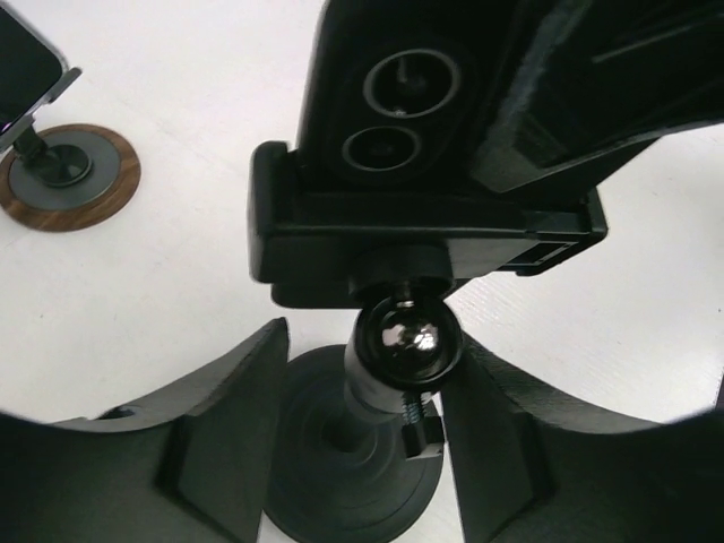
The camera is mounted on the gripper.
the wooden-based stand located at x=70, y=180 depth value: 29.9cm
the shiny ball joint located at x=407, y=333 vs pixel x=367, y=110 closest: Pixel x=367, y=110
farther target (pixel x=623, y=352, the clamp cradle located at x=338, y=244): Pixel x=623, y=352
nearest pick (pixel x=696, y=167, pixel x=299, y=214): Pixel x=299, y=214
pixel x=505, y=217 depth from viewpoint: 9.5cm
